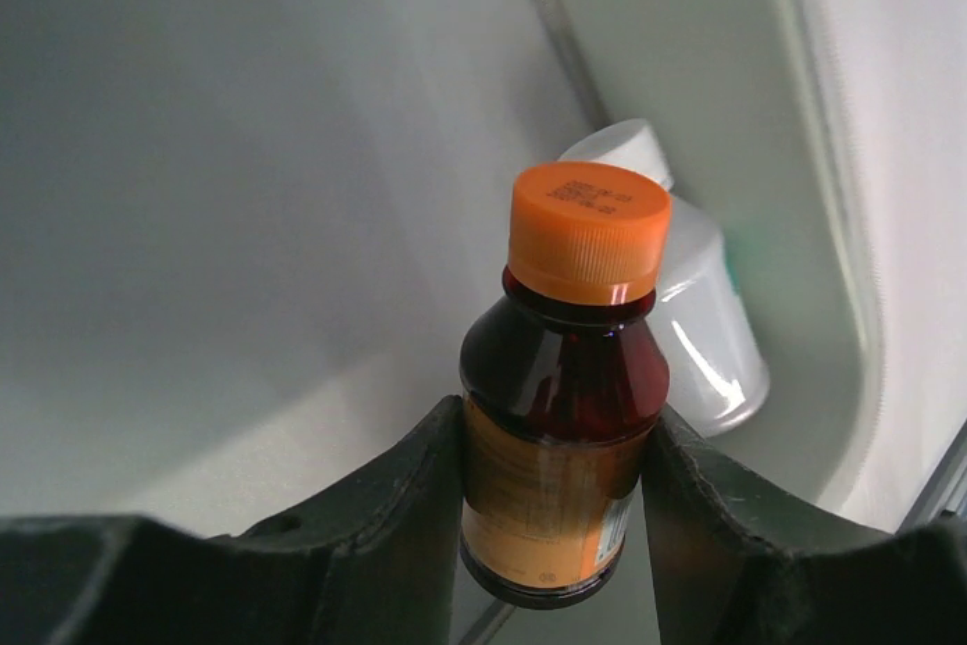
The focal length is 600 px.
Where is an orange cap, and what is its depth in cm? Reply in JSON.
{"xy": [589, 211], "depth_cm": 9.9}
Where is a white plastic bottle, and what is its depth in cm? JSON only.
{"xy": [699, 325], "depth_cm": 18.2}
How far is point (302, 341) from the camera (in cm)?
14.9
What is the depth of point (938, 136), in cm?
39.6
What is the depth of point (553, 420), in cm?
11.0
